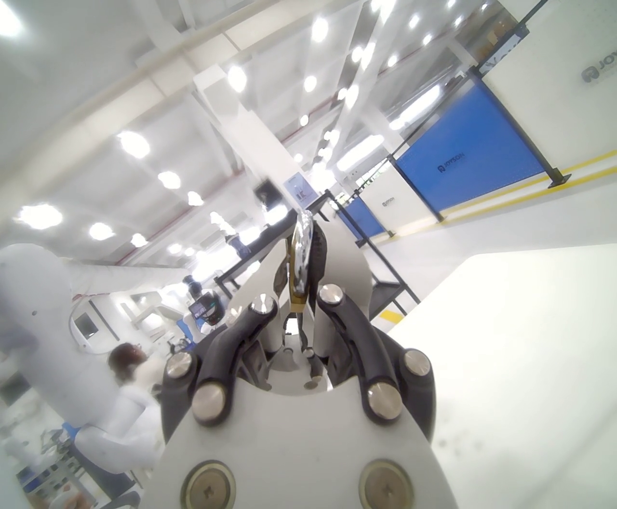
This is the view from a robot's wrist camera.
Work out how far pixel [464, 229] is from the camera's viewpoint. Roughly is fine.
241 centimeters
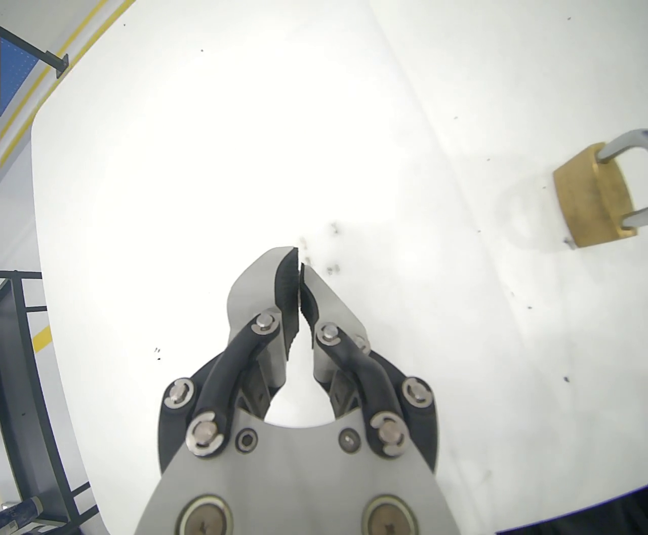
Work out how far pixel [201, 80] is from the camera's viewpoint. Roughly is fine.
21 centimeters
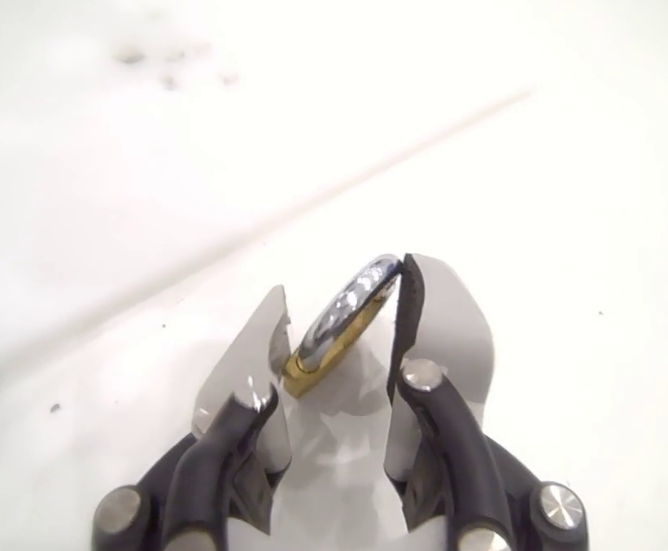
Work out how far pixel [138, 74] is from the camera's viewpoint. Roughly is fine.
19 centimeters
